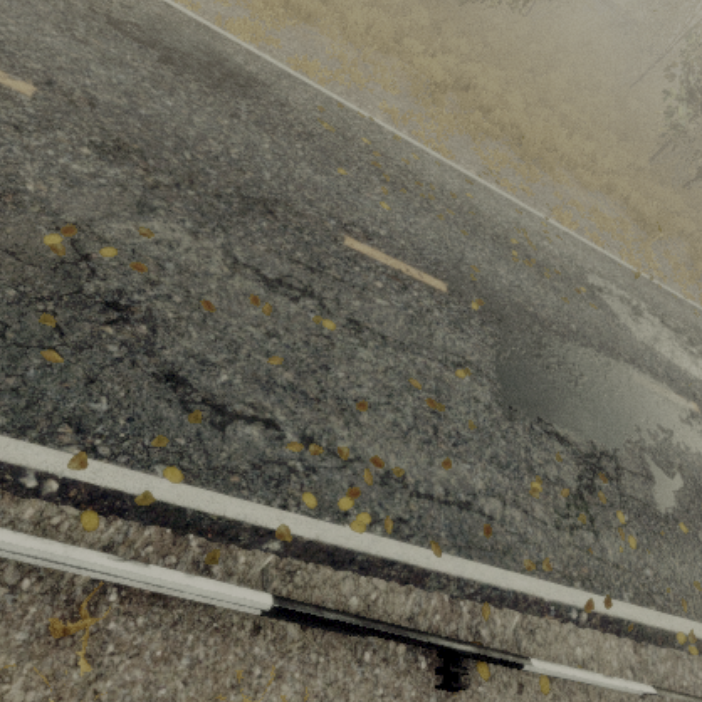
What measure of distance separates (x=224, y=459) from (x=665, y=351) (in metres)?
8.12

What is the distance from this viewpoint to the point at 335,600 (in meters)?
4.33

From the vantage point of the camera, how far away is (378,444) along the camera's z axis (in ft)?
17.1

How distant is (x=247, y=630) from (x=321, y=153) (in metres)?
6.09

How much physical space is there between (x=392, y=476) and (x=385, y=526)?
1.67 feet

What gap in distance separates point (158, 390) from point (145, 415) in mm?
252

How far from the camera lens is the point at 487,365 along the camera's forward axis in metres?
6.60

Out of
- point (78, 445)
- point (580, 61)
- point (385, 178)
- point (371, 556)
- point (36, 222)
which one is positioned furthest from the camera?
point (580, 61)

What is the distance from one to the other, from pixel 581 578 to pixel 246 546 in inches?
140

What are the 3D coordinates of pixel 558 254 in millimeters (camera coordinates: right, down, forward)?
(3744, -1715, 9434)

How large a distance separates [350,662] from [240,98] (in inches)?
274

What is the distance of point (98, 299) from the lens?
4.78 m

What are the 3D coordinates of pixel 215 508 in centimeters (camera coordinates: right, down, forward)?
(-104, 123, 424)

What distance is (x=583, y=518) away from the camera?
19.2ft

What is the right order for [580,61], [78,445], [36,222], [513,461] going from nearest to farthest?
[78,445]
[36,222]
[513,461]
[580,61]

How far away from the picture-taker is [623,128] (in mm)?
16867

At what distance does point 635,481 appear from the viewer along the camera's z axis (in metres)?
6.64

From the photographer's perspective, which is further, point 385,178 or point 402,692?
point 385,178

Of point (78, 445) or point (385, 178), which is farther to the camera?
point (385, 178)

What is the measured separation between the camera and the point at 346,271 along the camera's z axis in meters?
6.41

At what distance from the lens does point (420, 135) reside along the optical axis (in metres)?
9.95

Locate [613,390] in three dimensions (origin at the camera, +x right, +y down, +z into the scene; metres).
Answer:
(3.87, 0.59, 7.58)

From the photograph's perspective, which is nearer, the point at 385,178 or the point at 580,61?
the point at 385,178
